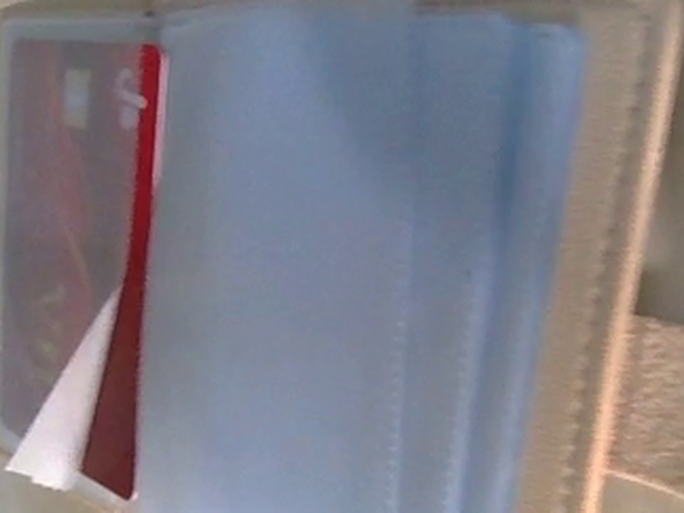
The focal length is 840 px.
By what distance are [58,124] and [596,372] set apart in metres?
0.122

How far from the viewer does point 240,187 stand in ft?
0.466

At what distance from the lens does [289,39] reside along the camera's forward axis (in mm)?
135

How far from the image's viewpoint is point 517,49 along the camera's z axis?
4.39 inches

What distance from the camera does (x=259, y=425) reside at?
14.0 centimetres

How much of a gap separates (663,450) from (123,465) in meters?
0.105

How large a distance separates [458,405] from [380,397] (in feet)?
0.043

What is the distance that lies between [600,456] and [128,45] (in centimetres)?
11.3

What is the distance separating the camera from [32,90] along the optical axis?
18.8 cm

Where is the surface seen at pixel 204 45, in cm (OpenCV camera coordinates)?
(-2.3, -3.5, 14.8)

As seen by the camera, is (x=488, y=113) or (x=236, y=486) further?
(x=236, y=486)

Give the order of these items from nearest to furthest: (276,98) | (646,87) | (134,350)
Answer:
(646,87) < (276,98) < (134,350)

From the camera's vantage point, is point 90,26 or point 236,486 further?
point 90,26

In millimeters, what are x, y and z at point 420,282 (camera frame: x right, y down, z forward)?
(11, 4, 120)

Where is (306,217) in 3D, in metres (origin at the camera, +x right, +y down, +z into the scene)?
(-0.005, -0.006, 0.133)

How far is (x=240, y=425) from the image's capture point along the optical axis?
142mm

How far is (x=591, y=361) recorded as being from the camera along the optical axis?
0.110 metres

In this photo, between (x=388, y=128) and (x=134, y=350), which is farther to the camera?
(x=134, y=350)

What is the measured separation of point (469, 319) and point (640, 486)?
3.3 cm

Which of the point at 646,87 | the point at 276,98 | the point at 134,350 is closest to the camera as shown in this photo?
the point at 646,87

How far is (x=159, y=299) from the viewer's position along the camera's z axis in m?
0.155

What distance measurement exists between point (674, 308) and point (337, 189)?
5.3cm

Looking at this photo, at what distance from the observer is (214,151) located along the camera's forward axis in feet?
0.479
